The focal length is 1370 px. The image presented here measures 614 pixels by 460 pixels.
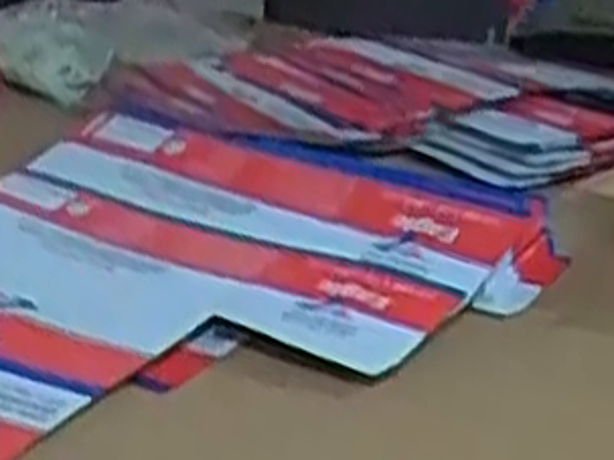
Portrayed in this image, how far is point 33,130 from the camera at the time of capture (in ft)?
3.472

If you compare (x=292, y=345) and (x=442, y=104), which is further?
(x=442, y=104)

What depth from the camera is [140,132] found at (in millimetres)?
917

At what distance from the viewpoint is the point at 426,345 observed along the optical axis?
0.754m

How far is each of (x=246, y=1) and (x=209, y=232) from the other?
56.21 inches

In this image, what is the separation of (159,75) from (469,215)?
347 millimetres

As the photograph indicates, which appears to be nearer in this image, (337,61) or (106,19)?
(337,61)

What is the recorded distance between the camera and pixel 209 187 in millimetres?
873

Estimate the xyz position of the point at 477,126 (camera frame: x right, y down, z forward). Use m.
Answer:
(0.125, -0.076, 1.013)

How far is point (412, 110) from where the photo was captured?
1.036m

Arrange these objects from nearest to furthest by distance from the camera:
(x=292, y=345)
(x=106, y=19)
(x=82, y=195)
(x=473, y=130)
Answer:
(x=292, y=345)
(x=82, y=195)
(x=473, y=130)
(x=106, y=19)

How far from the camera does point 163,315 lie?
804mm

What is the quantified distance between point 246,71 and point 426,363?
413 millimetres

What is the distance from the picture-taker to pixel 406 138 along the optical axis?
3.312 ft

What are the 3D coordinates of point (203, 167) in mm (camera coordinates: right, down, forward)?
(-67, -41, 890)

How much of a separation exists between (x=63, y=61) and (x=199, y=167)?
11.01 inches

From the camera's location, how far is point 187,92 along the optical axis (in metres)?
1.048

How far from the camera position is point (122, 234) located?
827 mm

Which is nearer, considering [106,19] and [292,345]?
[292,345]

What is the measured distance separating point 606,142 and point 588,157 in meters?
0.016

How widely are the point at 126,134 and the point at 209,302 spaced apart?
188 millimetres

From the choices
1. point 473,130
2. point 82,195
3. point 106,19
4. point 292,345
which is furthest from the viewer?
point 106,19

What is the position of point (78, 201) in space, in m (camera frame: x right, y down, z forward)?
(-0.141, -0.018, 0.847)
